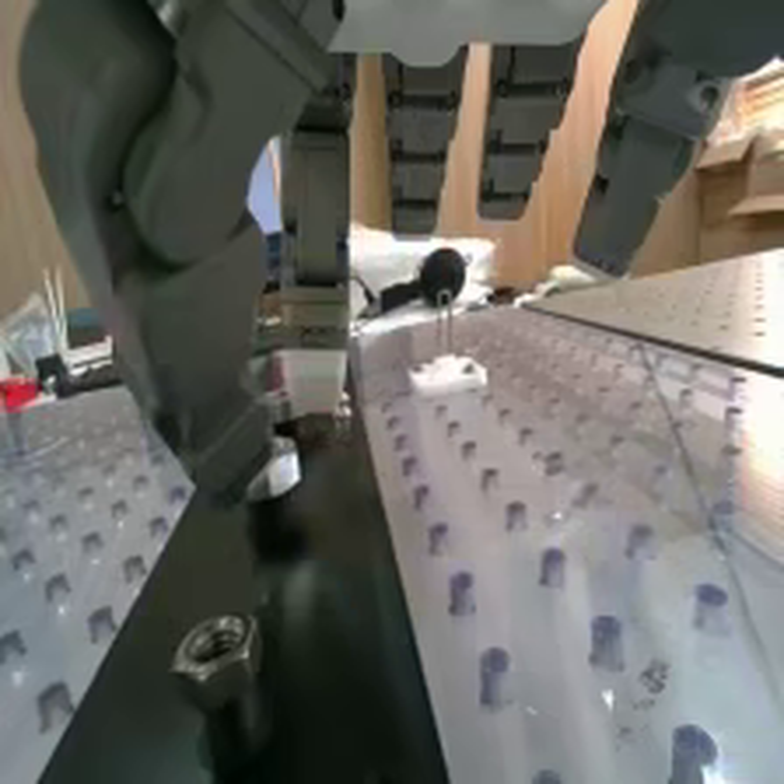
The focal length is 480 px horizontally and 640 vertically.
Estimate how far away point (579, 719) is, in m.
0.084
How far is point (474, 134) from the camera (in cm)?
258.3
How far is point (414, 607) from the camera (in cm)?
11.8
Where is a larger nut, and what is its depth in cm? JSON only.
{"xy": [218, 659], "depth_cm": 7.7}
